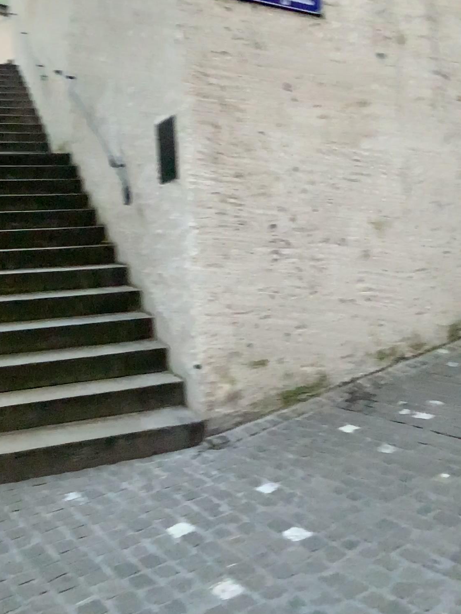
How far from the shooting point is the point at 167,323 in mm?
4473

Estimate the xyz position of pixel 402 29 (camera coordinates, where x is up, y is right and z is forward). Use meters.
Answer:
(2.04, 1.27, 4.85)

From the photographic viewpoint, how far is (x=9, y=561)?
257 cm

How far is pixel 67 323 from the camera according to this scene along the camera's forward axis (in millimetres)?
4553

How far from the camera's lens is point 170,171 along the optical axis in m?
4.17

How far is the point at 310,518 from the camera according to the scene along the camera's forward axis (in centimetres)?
284

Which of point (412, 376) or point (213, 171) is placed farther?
point (412, 376)

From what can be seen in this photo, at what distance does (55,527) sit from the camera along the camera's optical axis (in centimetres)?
284

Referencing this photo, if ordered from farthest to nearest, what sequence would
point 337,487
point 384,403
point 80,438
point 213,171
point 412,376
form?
1. point 412,376
2. point 384,403
3. point 213,171
4. point 80,438
5. point 337,487

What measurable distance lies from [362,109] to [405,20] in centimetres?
87

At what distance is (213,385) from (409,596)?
179 centimetres

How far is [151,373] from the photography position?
4.24 meters

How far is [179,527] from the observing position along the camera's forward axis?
281 centimetres

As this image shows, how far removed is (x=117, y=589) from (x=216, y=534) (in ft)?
1.70

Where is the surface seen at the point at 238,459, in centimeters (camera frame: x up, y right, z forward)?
(-82, 4, 352)

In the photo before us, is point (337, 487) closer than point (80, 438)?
Yes

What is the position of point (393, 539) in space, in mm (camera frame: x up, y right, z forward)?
(-924, 644, 2633)

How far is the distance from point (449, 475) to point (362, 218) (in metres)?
2.04

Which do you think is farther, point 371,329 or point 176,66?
point 371,329

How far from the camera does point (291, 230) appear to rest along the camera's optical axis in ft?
13.8

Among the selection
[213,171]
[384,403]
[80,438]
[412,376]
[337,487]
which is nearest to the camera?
[337,487]

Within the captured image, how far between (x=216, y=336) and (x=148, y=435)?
2.26ft

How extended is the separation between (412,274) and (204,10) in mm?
2399
